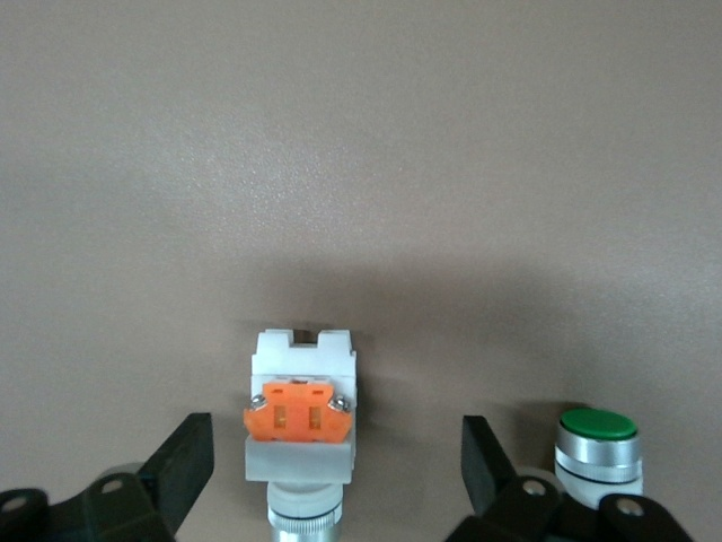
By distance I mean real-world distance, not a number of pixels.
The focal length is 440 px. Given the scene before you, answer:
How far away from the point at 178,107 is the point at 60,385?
12.4cm

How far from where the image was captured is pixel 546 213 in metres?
0.169

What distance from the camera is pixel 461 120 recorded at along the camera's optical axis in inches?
6.59

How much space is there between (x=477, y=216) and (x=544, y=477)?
0.344 ft

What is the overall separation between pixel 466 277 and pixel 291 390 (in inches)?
3.09

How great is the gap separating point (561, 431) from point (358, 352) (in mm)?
81

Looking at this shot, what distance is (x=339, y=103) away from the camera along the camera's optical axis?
168 mm

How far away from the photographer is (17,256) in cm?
17.7

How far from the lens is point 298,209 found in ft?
0.563

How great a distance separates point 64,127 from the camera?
17.3 centimetres

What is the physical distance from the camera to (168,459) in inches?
4.75

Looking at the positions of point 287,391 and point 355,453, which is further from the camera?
point 355,453

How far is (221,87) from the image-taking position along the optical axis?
0.556 ft

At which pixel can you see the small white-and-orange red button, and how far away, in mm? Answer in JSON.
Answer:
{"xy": [300, 413], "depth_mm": 152}

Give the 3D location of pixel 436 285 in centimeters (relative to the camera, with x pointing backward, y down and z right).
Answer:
(-17.2, 0.4, 2.8)

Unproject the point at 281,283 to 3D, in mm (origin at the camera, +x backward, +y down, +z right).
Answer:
(-174, 3, -33)
